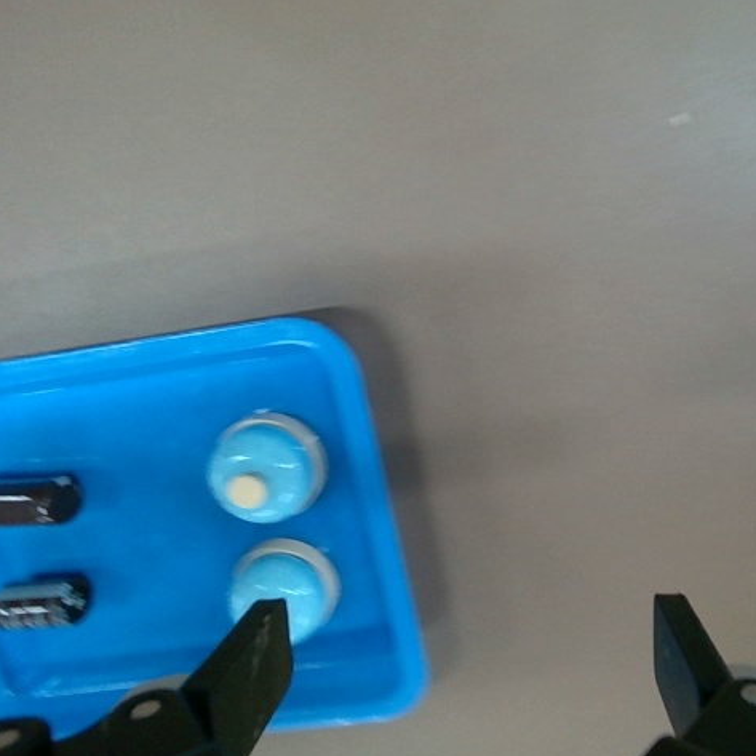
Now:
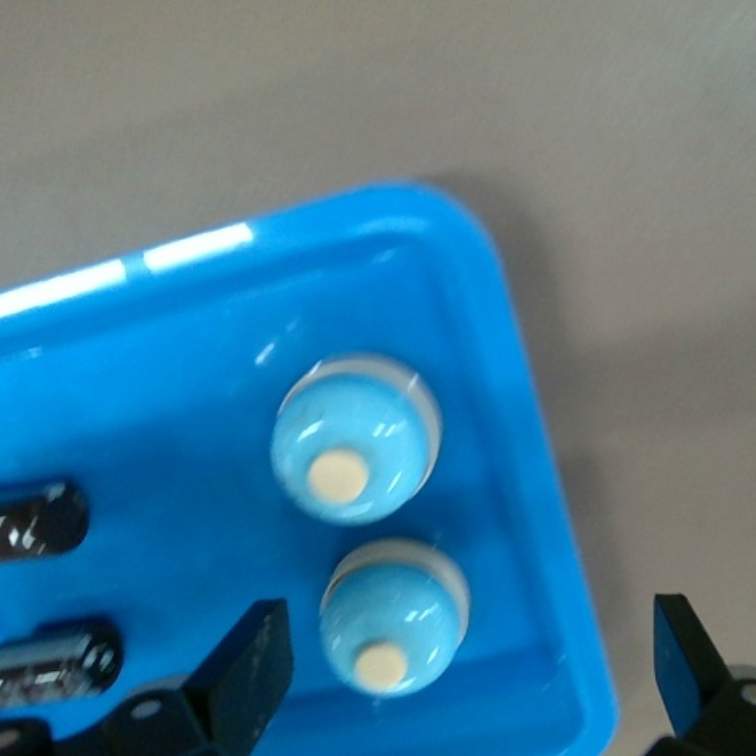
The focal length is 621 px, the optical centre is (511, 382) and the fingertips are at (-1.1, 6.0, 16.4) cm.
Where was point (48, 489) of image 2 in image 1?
[56, 480]
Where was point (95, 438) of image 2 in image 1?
[93, 449]
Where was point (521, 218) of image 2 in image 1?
[386, 339]
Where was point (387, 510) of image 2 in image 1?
[281, 517]
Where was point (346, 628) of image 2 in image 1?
[246, 596]
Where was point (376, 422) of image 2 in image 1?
[277, 460]
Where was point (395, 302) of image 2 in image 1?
[302, 384]
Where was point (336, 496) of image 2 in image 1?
[246, 503]
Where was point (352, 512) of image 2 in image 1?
[257, 515]
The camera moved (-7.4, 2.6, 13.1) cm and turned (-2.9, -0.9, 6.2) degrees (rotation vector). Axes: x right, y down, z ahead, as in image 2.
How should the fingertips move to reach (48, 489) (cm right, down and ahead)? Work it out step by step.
In image 1: (56, 480)
Lens distortion: small
Corrected for the turn = (56, 480) rotated by (2.9, 0.9, -6.2) degrees = (86, 494)
Parallax in x = 86 − 48 = 38 px
Pixels from centre = 86 − 511 = -425 px
Depth = (focal length × move right − pixels from centre × move ahead) ÷ parallax = (621 × (-7.4) − (-425) × 13.1) ÷ 38 = (-4595.4 − (-5567.5)) ÷ 38 = 972.1 ÷ 38 = 25.6 cm
Right of the camera ≈ -19.4 cm
Down from the camera ≈ 4.5 cm
From the fingertips = (right, down, depth) − fingertips = (-19.4, 4.5, 25.6) − (-1.1, 6.0, 16.4) = (-18.3, -1.5, 9.2) cm
Would the fingertips close on that exact spot? no
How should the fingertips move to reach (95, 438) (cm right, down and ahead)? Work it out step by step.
In image 1: (93, 449)
Lens distortion: small
Corrected for the turn = (93, 449) rotated by (2.9, 0.9, -6.2) degrees = (117, 460)
Parallax in x = 117 − 95 = 22 px
Pixels from centre = 117 − 511 = -394 px
Depth = (focal length × move right − pixels from centre × move ahead) ÷ parallax = (621 × (-7.4) − (-394) × 13.1) ÷ 22 = (-4595.4 − (-5161.4)) ÷ 22 = 566 ÷ 22 = 25.7 cm
Right of the camera ≈ -17.4 cm
Down from the camera ≈ 2.3 cm
From the fingertips = (right, down, depth) − fingertips = (-17.4, 2.3, 25.7) − (-1.1, 6.0, 16.4) = (-16.3, -3.7, 9.3) cm
Would the fingertips close on that exact spot? no
